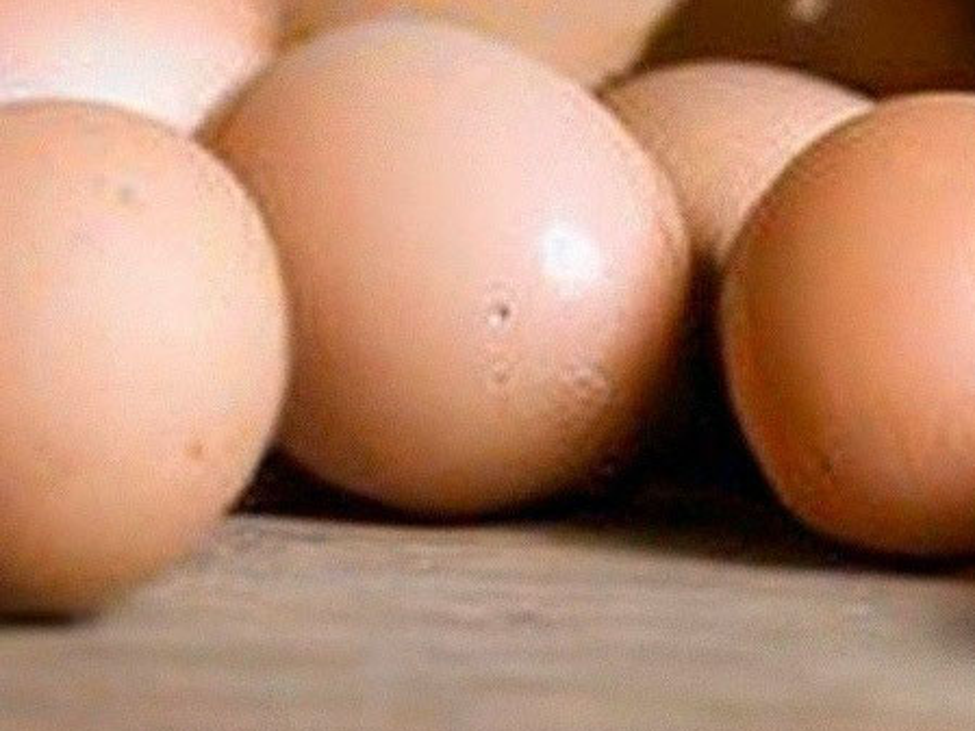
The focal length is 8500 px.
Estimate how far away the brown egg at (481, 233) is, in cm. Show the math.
Opposite edges: (444, 21), (444, 514)
Physical span ≈ 4.3 cm
Apparent span = 514 - 21 = 493 px
Distance from the camera = focal length * physical span / apparent span = 8500 * 4.3 / 493 = 74.1 cm
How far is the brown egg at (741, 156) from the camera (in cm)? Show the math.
Opposite edges: (863, 97), (703, 270)
Physical span ≈ 2.2 cm
Apparent span = sqrt((863 - 703)^2 + (270 - 97)^2) = 236 px
Distance from the camera = focal length * physical span / apparent span = 8500 * 2.2 / 236 = 79.2 cm
